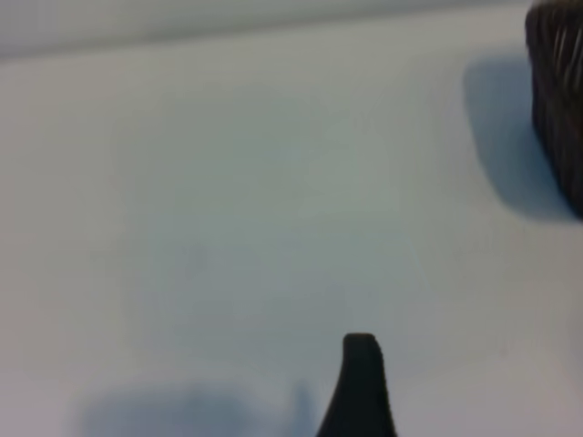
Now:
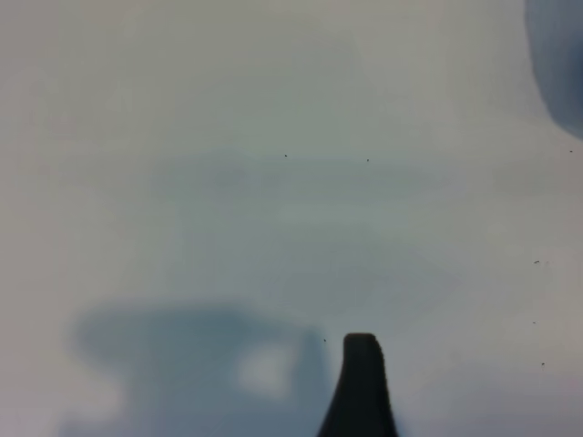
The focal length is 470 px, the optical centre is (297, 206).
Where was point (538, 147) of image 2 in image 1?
[491, 223]
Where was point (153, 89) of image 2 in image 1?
[120, 200]
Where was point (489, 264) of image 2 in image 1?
[457, 349]
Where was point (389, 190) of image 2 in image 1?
[354, 281]
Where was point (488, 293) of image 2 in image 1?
[459, 380]
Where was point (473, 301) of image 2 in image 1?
[445, 391]
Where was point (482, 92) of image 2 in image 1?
[433, 171]
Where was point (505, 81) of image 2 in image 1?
[453, 158]
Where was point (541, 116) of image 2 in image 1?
[490, 191]
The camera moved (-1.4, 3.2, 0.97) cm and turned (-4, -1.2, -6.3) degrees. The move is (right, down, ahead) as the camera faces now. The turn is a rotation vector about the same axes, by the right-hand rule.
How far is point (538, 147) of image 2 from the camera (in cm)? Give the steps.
Same point in image 1: (491, 223)
Lens distortion: small
Corrected for the turn = (491, 223) rotated by (4, 1.2, 6.3) degrees = (501, 212)
Parallax in y = 212 - 147 = 65 px
Pixels from centre = 212 - 206 = 6 px
Depth = (focal length × move down - pixels from centre × move ahead) / parallax = (470 × 3.2 - 6 × 0.97) / 65 = (1504 - 5.82) / 65 = 1498.18 / 65 = 23.0 cm
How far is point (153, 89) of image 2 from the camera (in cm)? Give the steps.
Same point in image 1: (120, 200)
Lens distortion: small
Corrected for the turn = (120, 200) rotated by (4, 1.2, 6.3) degrees = (134, 149)
Parallax in y = 149 - 89 = 60 px
Pixels from centre = 149 - 206 = -57 px
Depth = (focal length × move down - pixels from centre × move ahead) / parallax = (470 × 3.2 - (-57) × 0.97) / 60 = (1504 - (-55.29)) / 60 = 1559.29 / 60 = 26.0 cm
